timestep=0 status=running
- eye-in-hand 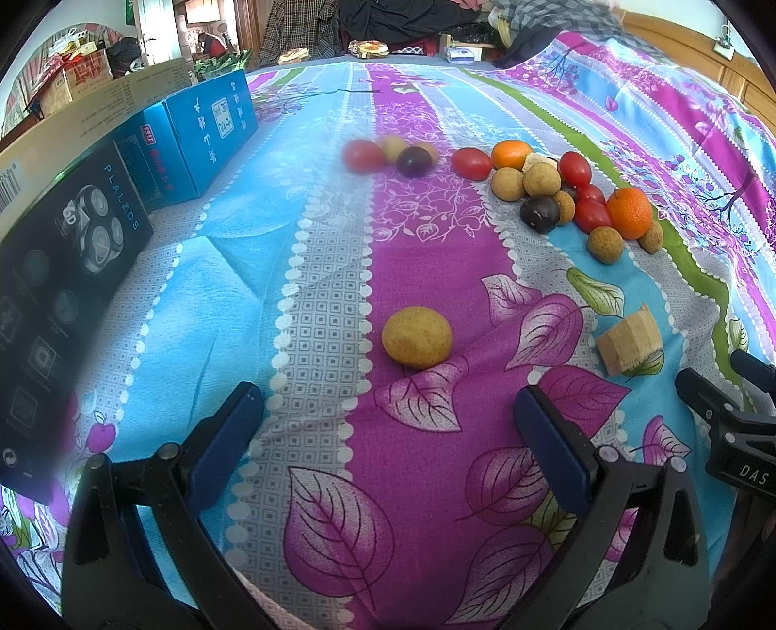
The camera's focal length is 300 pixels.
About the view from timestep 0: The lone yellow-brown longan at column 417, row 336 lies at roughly 10.5 cm from the camera.
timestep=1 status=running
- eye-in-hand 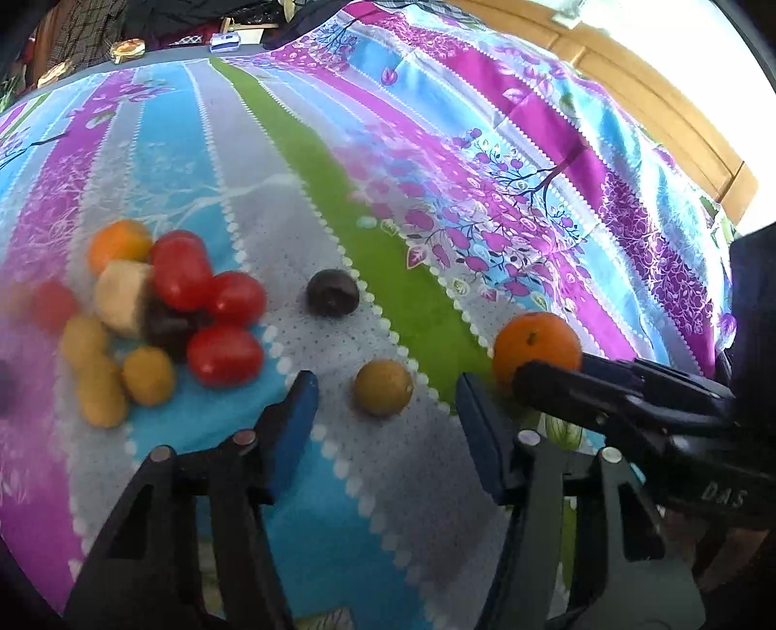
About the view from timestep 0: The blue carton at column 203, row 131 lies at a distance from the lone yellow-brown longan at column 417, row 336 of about 22.7 cm.
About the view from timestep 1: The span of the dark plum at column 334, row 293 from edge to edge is 2.6 cm.
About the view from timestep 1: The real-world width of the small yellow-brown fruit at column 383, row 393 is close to 2.4 cm.
